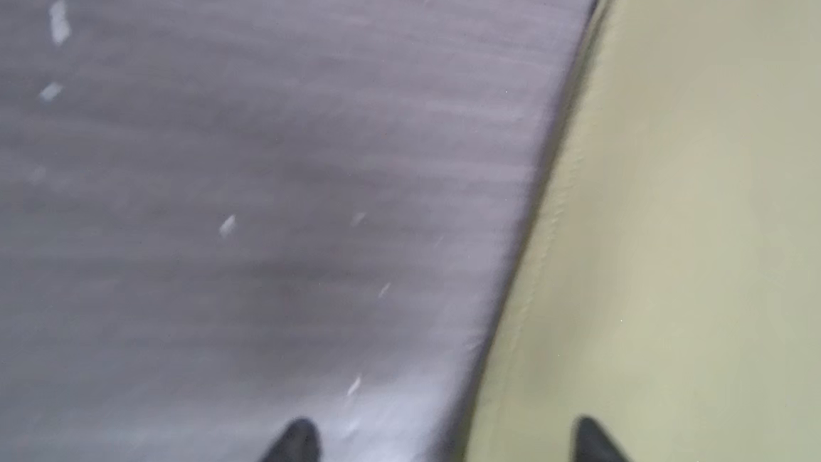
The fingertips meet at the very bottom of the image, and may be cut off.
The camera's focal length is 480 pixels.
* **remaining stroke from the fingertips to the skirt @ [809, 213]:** 0.109m
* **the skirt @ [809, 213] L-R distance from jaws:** right 0.157m
